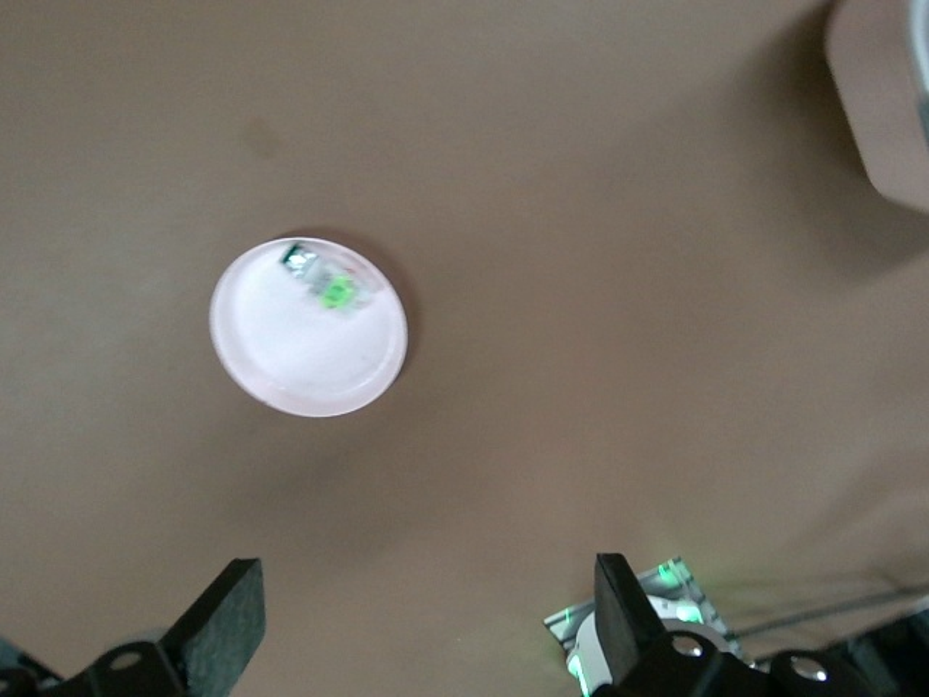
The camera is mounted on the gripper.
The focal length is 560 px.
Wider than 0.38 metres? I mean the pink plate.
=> no
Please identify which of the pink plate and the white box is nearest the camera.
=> the white box
